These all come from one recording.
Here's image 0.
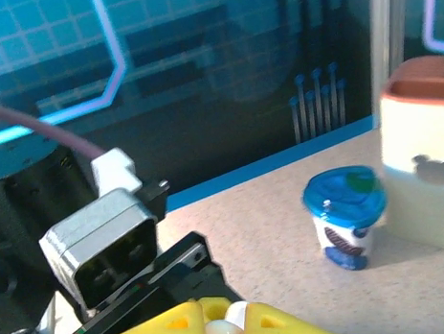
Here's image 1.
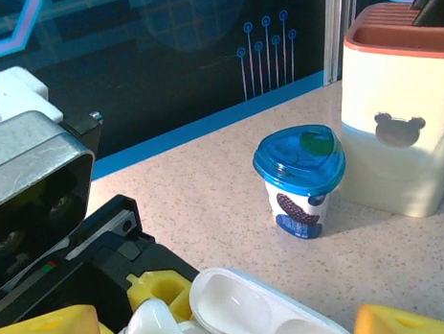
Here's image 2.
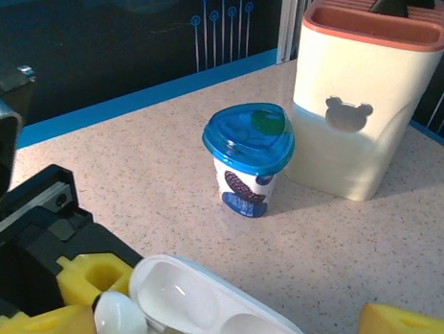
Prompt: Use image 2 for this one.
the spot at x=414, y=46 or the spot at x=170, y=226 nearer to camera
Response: It's the spot at x=414, y=46.

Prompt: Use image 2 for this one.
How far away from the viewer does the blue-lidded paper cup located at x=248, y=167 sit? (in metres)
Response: Looks like 0.371 metres.

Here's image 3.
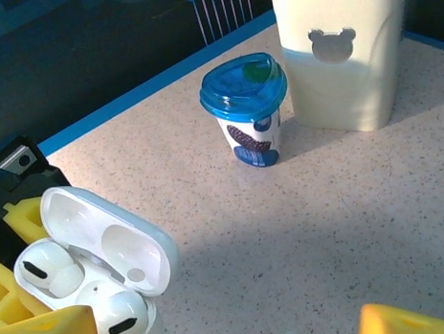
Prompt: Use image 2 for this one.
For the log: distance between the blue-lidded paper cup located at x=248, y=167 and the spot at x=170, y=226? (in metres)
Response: Approximately 0.127 metres.

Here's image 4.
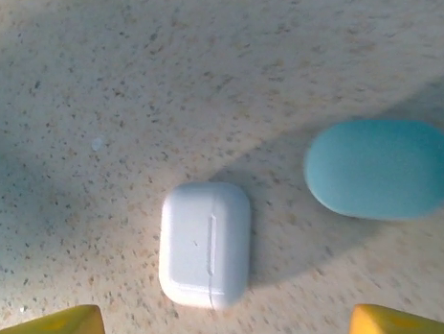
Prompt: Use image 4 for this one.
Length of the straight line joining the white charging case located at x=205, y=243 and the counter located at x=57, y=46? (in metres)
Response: Roughly 0.168 metres in a straight line.

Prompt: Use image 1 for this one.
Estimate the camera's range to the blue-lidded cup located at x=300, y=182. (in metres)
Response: It's about 0.376 metres away.

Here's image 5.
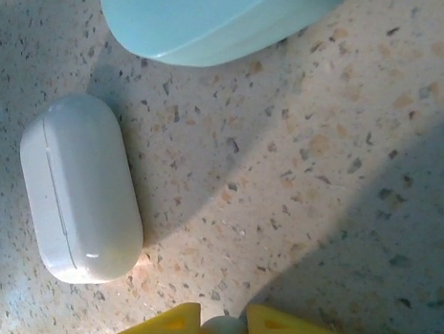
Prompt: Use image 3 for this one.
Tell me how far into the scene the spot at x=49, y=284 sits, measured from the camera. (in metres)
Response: It's about 0.125 metres away.

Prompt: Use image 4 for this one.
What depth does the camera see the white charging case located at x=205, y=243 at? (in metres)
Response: Close to 0.171 metres.

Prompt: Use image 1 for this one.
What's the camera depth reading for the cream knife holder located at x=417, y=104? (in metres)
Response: 0.360 metres.

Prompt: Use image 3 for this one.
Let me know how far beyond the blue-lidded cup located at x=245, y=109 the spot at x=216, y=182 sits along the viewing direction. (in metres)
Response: About 0.078 metres.

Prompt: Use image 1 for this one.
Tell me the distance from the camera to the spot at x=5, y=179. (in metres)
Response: Estimated at 0.091 metres.

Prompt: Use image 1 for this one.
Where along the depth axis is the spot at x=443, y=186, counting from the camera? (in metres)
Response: 0.416 metres, roughly.

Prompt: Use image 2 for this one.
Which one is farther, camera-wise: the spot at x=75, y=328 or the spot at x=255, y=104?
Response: The farther one is the spot at x=255, y=104.

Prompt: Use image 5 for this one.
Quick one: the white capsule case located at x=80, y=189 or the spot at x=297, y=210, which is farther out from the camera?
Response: The white capsule case located at x=80, y=189 is the farther one.

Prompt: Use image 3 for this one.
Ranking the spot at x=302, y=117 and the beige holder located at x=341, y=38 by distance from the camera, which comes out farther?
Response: The spot at x=302, y=117 is further.

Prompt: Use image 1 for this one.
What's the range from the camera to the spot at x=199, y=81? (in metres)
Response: Depth: 0.673 metres.

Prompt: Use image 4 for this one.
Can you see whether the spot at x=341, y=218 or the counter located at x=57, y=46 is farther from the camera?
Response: the counter located at x=57, y=46

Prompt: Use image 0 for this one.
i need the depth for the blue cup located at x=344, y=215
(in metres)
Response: Around 0.421 metres.

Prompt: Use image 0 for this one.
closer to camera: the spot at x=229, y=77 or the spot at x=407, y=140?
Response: That's the spot at x=407, y=140.

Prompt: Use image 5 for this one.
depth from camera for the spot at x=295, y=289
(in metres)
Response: Roughly 0.087 metres.

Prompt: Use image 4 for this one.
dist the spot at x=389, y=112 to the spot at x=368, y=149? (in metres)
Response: The distance is about 0.037 metres.

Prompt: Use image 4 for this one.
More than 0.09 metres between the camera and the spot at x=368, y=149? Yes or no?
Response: Yes.

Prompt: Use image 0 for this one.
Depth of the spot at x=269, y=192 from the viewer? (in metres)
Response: 0.658 metres or so.

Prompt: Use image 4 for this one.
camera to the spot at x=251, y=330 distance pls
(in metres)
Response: Maybe 0.179 metres.

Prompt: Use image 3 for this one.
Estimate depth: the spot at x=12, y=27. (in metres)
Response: The depth is 0.550 metres.

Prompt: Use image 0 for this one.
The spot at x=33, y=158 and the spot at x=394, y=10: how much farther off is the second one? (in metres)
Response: Around 0.489 metres deeper.

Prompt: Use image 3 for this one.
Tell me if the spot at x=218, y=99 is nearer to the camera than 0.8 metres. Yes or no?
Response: Yes.

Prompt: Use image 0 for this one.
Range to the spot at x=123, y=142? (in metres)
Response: About 0.663 metres from the camera.

